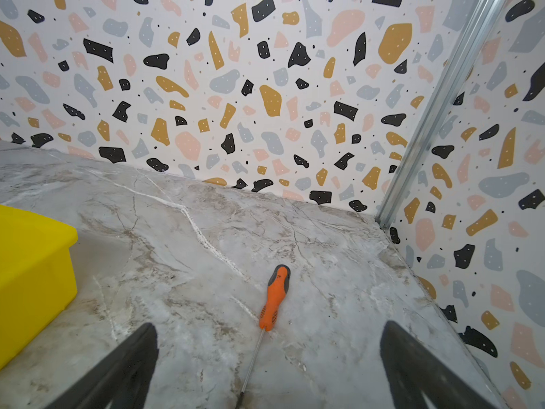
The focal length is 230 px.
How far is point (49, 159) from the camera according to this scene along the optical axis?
0.446 metres

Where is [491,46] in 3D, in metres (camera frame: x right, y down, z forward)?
(0.380, -0.255, 0.399)

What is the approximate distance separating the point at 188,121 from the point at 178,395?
17.70 inches

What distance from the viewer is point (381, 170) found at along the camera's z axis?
548 millimetres

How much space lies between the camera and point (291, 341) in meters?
0.250

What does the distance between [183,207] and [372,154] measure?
42.5cm

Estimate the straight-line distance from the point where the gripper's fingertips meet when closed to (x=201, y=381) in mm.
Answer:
154

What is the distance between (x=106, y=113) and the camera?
0.480 m

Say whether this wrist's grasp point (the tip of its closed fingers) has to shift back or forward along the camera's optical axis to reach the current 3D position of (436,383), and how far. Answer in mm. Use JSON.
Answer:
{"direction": "back", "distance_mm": 30}

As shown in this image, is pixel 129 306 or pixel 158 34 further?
pixel 158 34

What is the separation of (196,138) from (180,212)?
0.187 m

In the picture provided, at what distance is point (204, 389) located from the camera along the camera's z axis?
0.644ft

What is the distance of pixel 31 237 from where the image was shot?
0.209 metres

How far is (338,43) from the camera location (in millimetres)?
436

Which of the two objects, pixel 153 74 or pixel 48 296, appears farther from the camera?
pixel 153 74

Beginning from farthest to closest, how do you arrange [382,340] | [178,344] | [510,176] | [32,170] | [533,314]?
1. [32,170]
2. [510,176]
3. [533,314]
4. [178,344]
5. [382,340]

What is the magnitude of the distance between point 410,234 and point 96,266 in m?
0.571

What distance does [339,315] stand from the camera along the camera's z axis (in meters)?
0.293

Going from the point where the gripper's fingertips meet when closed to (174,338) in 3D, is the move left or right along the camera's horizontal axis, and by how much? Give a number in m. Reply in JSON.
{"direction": "left", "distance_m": 0.096}

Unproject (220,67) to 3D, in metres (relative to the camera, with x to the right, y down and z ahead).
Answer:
(-0.102, -0.252, 0.448)

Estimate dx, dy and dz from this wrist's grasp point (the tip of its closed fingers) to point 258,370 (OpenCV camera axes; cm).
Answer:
(-1.3, 9.7, 12.3)

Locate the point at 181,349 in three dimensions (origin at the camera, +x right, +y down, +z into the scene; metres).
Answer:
(-0.086, 0.129, 0.218)

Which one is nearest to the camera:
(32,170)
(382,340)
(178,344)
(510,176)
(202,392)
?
(382,340)

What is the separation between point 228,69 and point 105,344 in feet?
1.461

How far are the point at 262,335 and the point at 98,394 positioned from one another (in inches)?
8.05

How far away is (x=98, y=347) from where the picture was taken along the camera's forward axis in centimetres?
20.4
